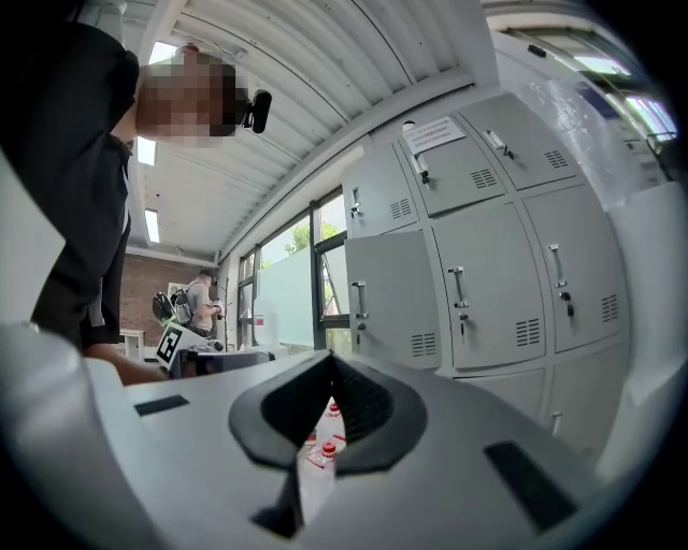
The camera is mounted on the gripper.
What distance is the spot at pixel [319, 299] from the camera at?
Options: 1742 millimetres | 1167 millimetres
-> 1742 millimetres
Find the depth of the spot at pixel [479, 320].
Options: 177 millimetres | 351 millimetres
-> 351 millimetres
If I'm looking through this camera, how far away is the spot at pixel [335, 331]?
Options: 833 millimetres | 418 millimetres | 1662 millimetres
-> 1662 millimetres
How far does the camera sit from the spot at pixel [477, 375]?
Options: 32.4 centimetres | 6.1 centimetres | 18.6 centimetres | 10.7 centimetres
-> 32.4 centimetres
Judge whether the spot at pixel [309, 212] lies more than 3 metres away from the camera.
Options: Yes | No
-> No
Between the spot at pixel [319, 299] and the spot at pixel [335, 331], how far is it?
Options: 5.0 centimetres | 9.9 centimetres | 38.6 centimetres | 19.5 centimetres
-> 38.6 centimetres
